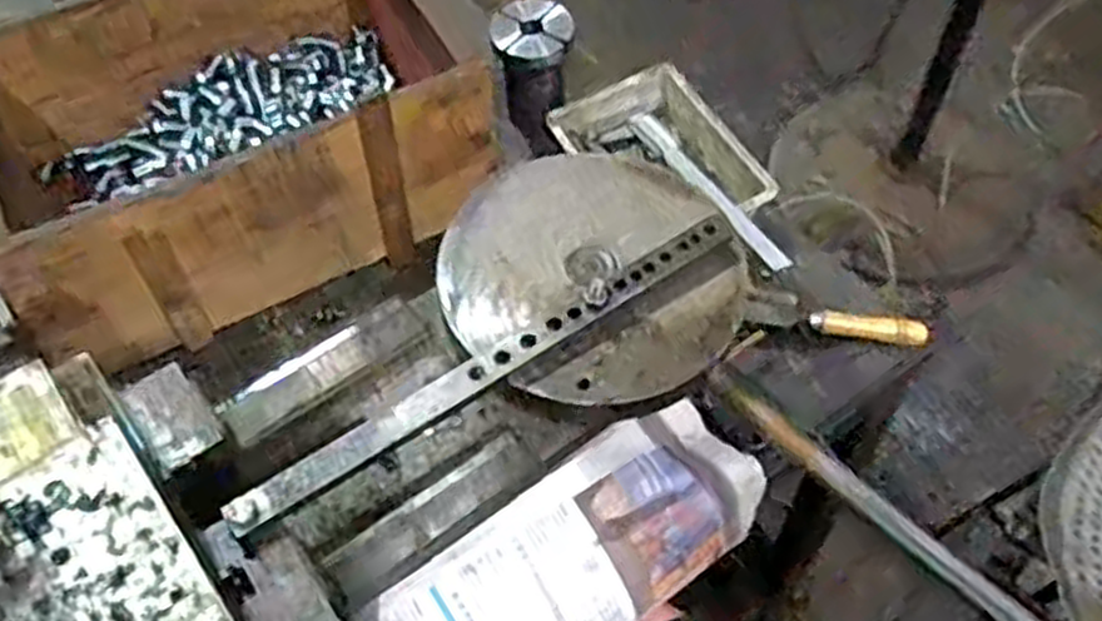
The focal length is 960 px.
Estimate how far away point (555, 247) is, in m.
0.586
